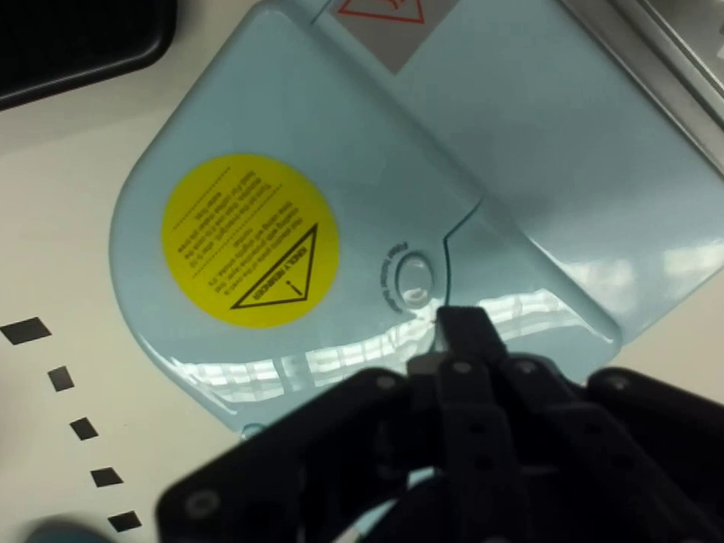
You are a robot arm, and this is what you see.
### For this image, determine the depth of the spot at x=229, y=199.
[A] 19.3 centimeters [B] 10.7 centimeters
[A] 19.3 centimeters

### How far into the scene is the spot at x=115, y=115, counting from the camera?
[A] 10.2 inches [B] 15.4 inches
[B] 15.4 inches

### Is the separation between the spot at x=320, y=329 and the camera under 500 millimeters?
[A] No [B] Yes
[B] Yes

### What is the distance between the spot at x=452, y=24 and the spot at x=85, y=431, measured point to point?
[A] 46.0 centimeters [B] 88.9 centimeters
[A] 46.0 centimeters

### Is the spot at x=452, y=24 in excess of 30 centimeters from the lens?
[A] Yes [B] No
[B] No

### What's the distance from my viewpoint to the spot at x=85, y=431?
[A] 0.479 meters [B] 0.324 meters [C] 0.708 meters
[A] 0.479 meters

